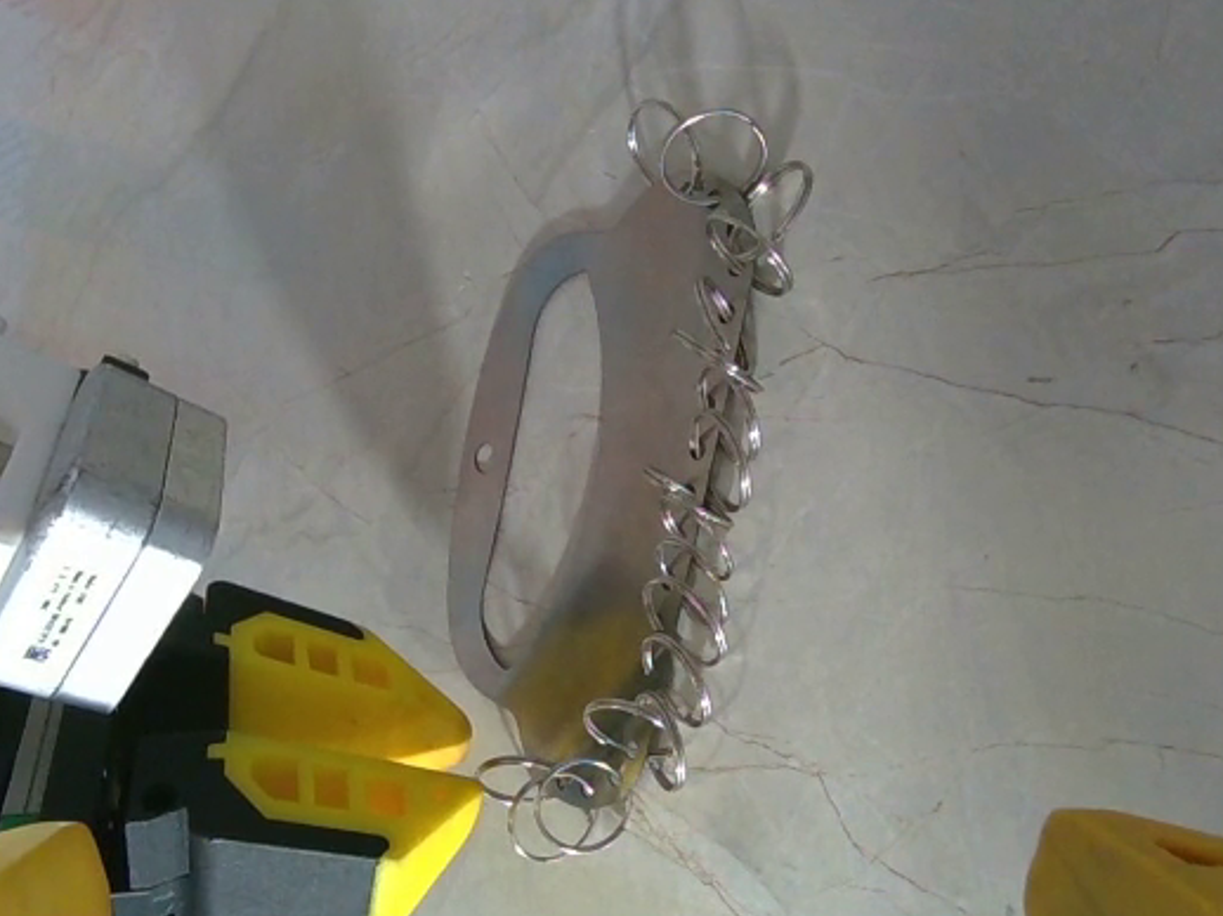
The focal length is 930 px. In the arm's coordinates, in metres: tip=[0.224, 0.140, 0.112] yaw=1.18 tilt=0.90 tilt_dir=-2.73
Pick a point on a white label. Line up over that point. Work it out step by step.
White label: pixel (41, 593)
Spot straight below the gripper: (943, 755)
Offset right in the image: about -0.083 m
Offset up in the image: about 0.030 m
Image right, in the arm's axes = (cos(yaw), sin(yaw)) = (cos(1.18), sin(1.18)) = (0.381, 0.925)
Image up, in the arm's axes = (-sin(yaw), cos(yaw)) = (-0.925, 0.381)
Move = offset right * image right + offset up * image up = -0.083 * (0.381, 0.925) + 0.030 * (-0.925, 0.381) = (-0.059, -0.065) m
New position = tip + move = (0.224, 0.140) + (-0.059, -0.065) = (0.165, 0.075) m
Distance to move = sqrt((-0.059)^2 + (-0.065)^2) = 0.088 m
Lined up before moving (within 0.02 m)? 0.088 >= 0.02, so no
